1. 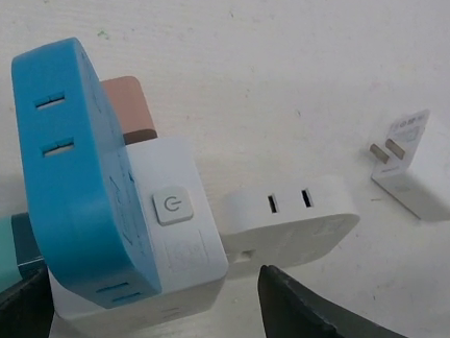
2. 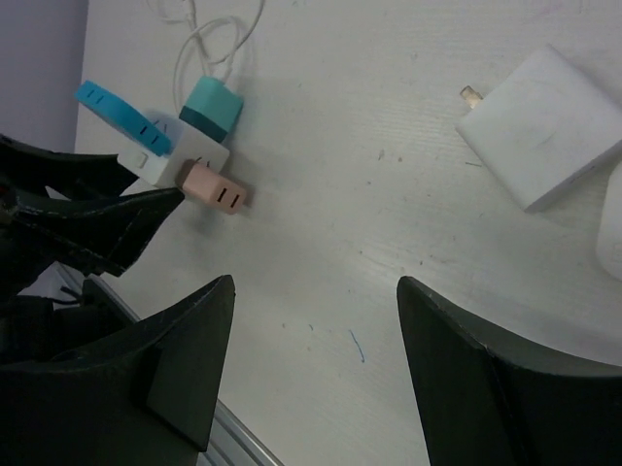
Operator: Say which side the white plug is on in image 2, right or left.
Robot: right
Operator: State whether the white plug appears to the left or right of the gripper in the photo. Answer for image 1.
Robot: right
